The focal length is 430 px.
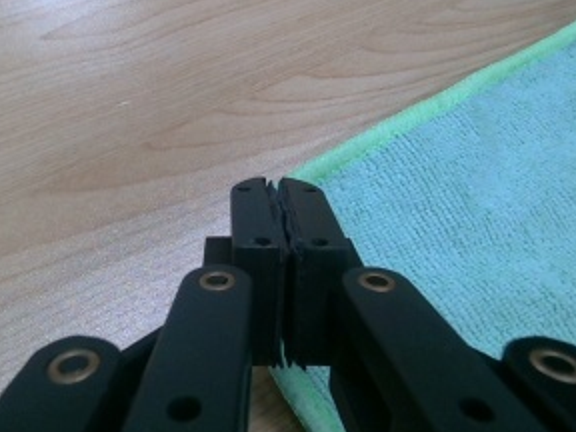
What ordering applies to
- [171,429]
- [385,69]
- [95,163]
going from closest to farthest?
[171,429]
[95,163]
[385,69]

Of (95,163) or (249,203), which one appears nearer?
(249,203)

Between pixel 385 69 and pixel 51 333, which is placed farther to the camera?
pixel 385 69

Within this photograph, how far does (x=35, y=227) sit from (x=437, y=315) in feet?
0.324

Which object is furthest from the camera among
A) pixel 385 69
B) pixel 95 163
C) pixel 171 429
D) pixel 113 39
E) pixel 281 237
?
pixel 385 69

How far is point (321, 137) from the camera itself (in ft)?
0.472

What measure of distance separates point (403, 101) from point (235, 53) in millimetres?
62

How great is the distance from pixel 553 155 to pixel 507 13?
76mm

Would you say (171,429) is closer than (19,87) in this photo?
Yes

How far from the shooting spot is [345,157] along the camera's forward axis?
0.140 metres

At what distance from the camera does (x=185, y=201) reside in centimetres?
12.2

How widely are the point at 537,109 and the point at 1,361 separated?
191 mm

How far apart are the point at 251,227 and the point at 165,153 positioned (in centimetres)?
5.5

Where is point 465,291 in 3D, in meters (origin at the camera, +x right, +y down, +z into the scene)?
(0.050, 0.021, 0.129)

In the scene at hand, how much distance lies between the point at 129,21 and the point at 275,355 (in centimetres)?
12.6

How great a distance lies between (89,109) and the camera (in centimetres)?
12.8

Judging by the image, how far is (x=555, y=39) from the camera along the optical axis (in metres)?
0.189

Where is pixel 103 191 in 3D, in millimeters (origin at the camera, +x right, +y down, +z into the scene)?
(-52, -7, 117)

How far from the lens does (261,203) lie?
0.316 ft

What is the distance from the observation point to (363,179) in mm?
139

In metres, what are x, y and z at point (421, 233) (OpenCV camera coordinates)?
(0.040, 0.005, 0.135)

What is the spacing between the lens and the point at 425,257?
0.432ft

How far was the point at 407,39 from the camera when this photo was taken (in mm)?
175
